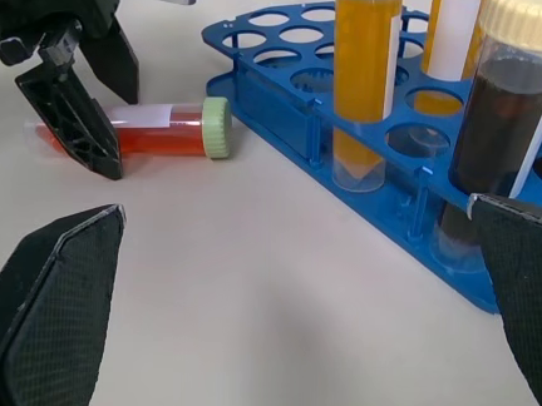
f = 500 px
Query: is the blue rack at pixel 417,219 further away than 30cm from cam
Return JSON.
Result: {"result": false}
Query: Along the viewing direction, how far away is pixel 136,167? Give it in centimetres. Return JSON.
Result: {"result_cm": 28.5}
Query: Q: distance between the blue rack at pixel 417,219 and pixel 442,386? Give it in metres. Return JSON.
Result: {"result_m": 0.074}
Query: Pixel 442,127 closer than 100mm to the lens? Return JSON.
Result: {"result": false}
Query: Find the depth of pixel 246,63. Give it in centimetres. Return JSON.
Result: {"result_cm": 28.4}
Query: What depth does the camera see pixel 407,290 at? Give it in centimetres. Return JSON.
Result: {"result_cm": 21.8}
